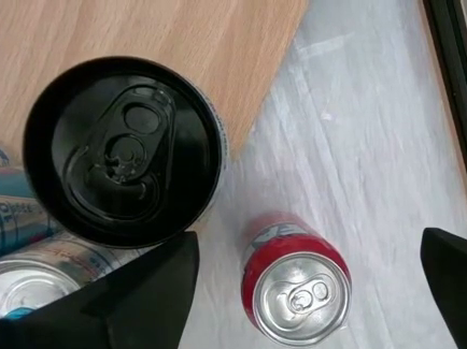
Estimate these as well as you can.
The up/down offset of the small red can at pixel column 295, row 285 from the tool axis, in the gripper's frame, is 6 centimeters down.
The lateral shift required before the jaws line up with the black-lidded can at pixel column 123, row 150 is 6 centimeters left.
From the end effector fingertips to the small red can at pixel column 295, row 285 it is 9 centimeters.
